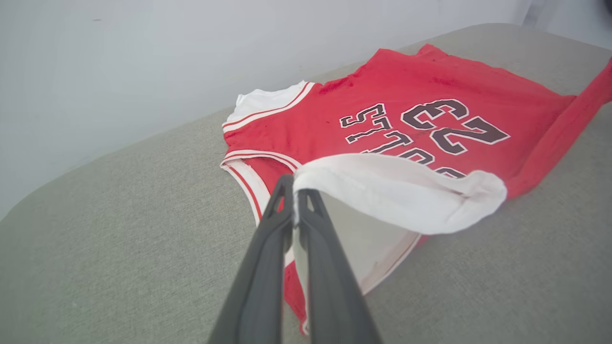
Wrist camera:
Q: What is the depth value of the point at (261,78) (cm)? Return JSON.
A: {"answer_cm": 60.2}
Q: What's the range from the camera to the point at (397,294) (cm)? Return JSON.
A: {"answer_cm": 18.0}
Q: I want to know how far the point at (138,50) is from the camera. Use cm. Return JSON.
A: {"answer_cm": 45.9}
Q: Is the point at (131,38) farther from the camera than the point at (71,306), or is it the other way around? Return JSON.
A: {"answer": "point at (131,38)"}
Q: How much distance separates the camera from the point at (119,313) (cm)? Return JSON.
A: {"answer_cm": 19.5}
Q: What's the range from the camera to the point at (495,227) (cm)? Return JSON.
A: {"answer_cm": 20.3}
